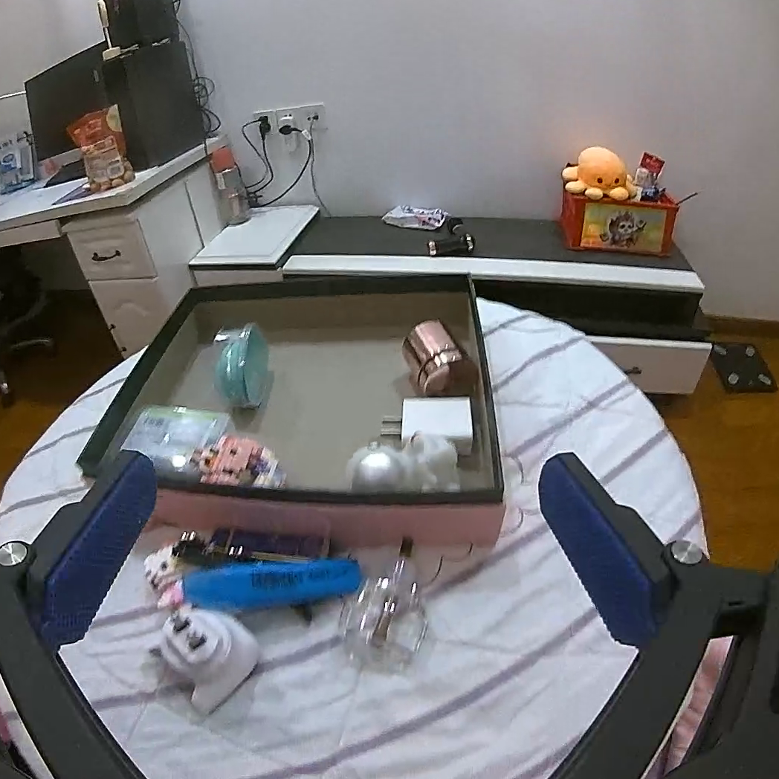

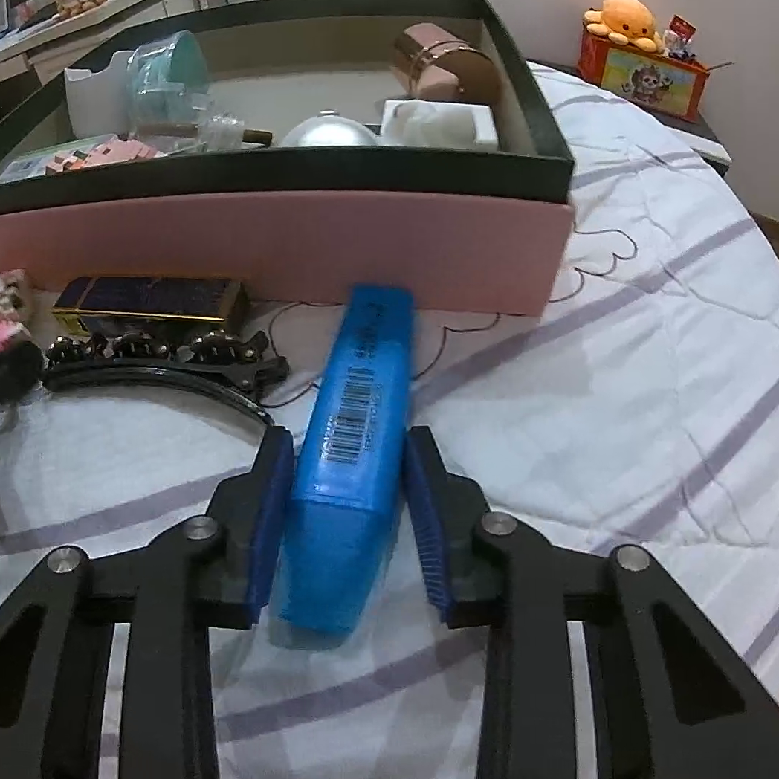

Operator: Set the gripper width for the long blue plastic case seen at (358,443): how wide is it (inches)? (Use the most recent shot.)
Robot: 1.0 inches
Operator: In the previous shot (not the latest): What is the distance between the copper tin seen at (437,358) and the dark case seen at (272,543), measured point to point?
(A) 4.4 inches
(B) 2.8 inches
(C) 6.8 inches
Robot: C
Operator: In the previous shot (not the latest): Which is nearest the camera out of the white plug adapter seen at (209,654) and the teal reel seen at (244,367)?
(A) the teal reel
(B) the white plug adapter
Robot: B
